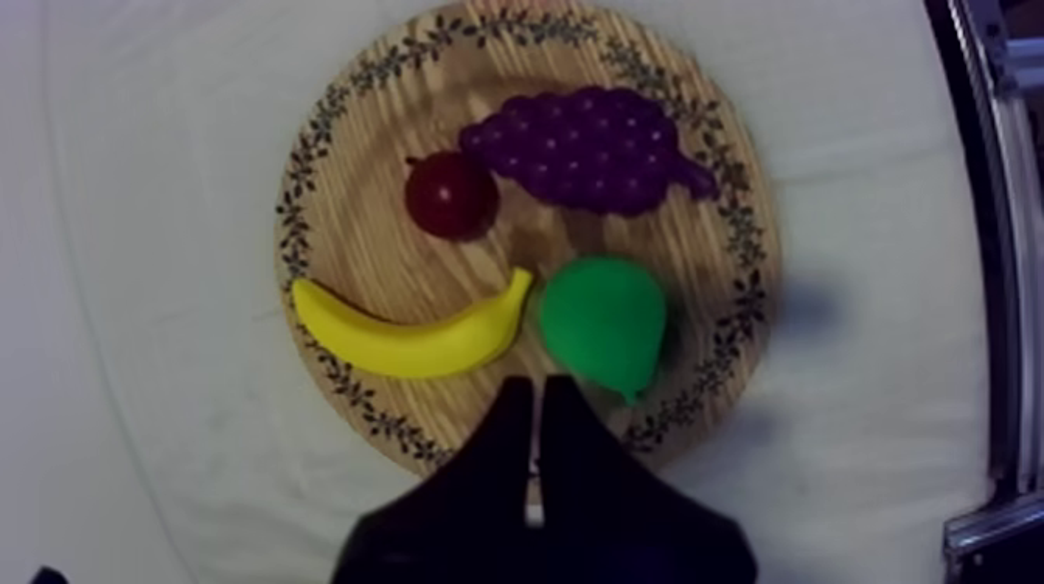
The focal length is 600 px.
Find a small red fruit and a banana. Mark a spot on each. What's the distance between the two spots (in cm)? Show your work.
Small red fruit: at (451, 187), depth ≈ 33.3 cm
Banana: at (437, 350), depth ≈ 36.1 cm
Offset across the image ≈ 9.5 cm
Depth offset = 36.1 - 33.3 = 2.8 cm
Distance = √(offset across the image² + depth offset²) = √(9.5² + 2.8²) = 9.9 cm
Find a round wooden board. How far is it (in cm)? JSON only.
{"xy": [476, 53], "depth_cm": 35.3}
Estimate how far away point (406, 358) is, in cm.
36.2
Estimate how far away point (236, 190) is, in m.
0.411
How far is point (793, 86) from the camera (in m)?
0.314
